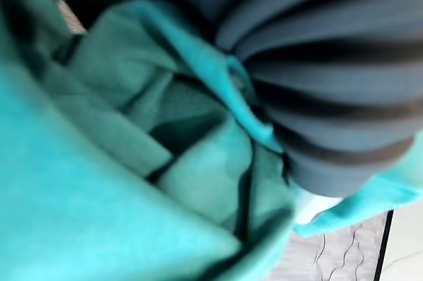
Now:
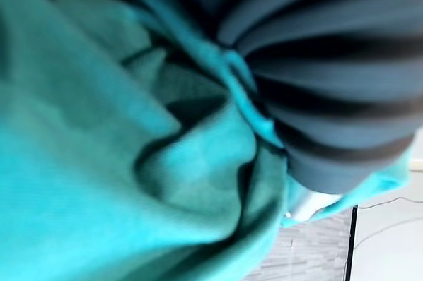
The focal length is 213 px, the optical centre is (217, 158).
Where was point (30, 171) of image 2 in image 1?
out of view
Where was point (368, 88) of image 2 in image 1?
moved
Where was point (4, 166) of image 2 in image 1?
out of view
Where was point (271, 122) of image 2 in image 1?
moved
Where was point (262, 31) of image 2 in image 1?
on the gripper
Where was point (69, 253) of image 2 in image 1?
out of view
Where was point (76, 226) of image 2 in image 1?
out of view
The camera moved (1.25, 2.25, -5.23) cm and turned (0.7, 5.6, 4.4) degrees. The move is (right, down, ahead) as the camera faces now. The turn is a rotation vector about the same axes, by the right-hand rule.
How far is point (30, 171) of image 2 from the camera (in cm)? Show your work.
Same point in image 1: out of view, so can't triangulate
Estimated depth ≈ 5.7 cm
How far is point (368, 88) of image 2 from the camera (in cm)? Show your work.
Same point in image 1: it moved, so can't triangulate
Estimated depth ≈ 6.7 cm
